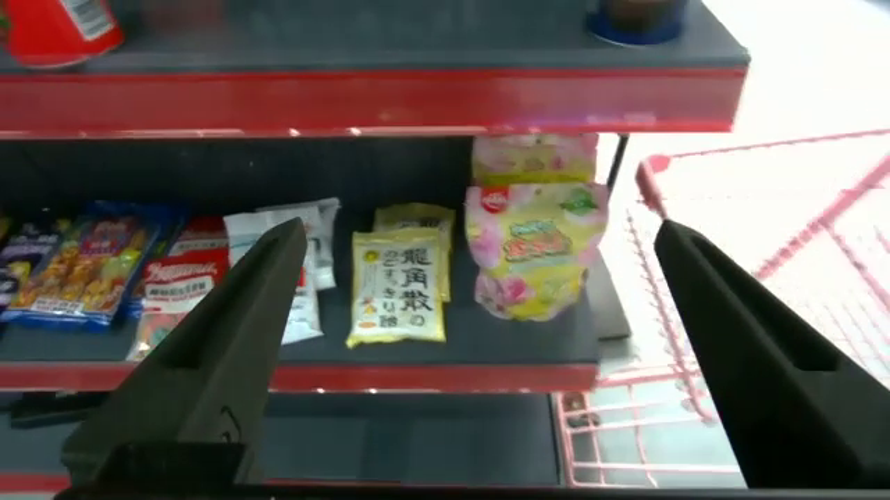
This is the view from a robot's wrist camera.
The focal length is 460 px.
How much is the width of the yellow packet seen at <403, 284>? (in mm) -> around 116 millimetres
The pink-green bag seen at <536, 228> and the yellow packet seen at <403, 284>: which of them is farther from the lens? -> the yellow packet
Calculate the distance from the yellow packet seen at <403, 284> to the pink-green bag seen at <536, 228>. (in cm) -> around 20.8 centimetres
